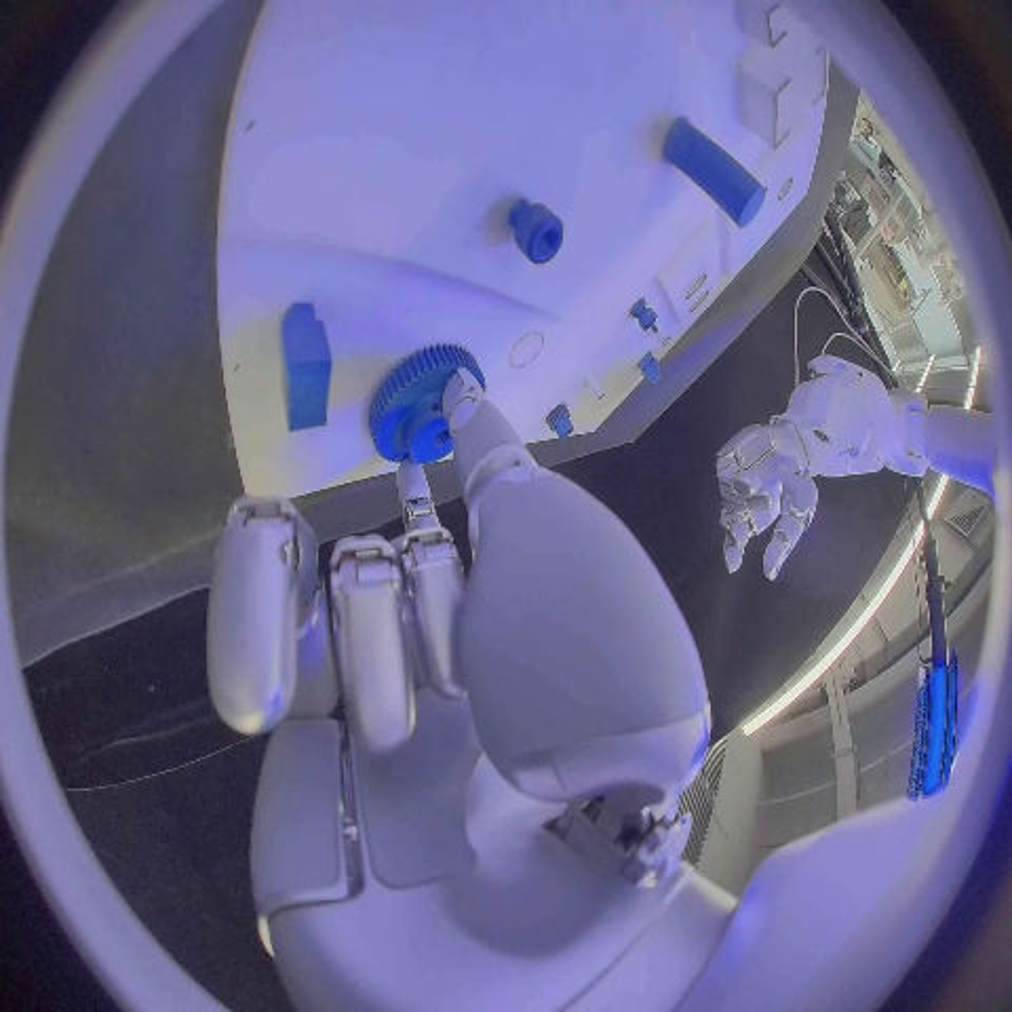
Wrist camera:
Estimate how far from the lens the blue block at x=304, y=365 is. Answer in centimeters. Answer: I'd estimate 5.9 centimeters.
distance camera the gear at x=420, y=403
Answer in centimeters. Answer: Maybe 11.9 centimeters.
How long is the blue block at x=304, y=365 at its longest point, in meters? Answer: Around 0.032 meters long.
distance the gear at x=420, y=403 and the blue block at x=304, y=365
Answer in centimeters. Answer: Straight line: 6.2 centimeters.
